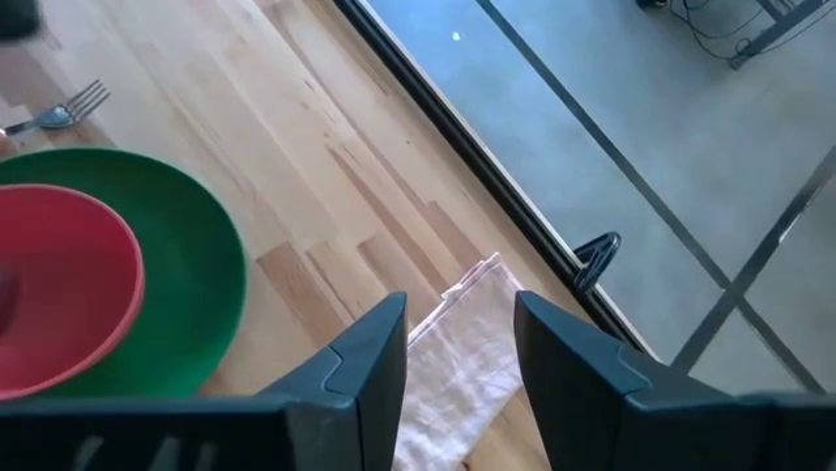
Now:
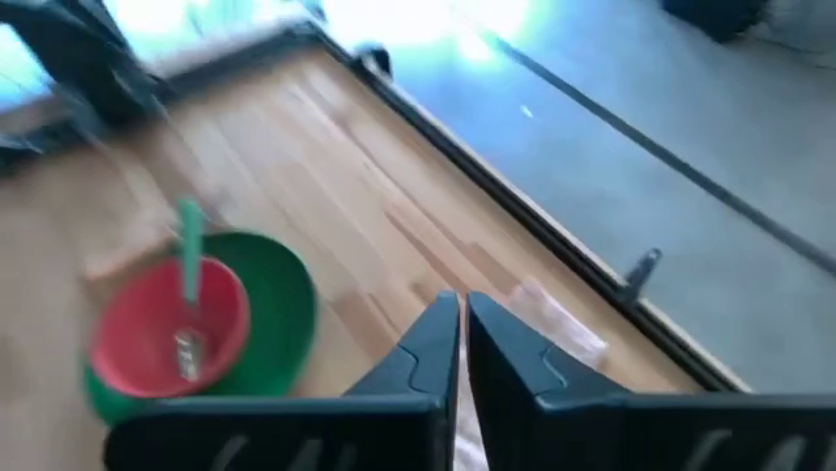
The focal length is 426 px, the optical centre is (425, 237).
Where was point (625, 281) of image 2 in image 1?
[580, 262]
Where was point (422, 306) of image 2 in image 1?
[372, 273]
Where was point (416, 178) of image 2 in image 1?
[369, 110]
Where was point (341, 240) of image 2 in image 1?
[273, 178]
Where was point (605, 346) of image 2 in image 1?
hidden
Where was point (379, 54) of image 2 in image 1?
out of view
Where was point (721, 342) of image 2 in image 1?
hidden
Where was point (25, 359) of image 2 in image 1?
out of view
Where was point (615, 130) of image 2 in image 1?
[539, 75]
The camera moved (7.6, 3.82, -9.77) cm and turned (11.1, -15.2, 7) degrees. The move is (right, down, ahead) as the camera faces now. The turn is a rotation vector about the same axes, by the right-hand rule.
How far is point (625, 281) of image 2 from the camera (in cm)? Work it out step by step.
Match in image 1: (580, 262)
Lens distortion: small
Without the rotation = (580, 262) rotated by (-11.1, 15.2, -7) degrees = (741, 327)
Disparity in x = 741 - 625 = 116 px
Pixels from centre = 741 - 425 = 316 px
Depth = (focal length * move right - pixels from centre * move ahead) / disparity = (426 * 7.6 - 316 * (-9.77)) / 116 = (3237.6 - (-3087.32)) / 116 = 6324.92 / 116 = 54.5 cm
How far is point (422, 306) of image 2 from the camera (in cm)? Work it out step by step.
Match in image 1: (372, 273)
Lens distortion: small
Without the rotation = (372, 273) rotated by (-11.1, 15.2, -7) degrees = (496, 359)
Disparity in x = 496 - 422 = 74 px
Pixels from centre = 496 - 425 = 71 px
Depth = (focal length * move right - pixels from centre * move ahead) / disparity = (426 * 7.6 - 71 * (-9.77)) / 74 = (3237.6 - (-693.67)) / 74 = 3931.27 / 74 = 53.1 cm
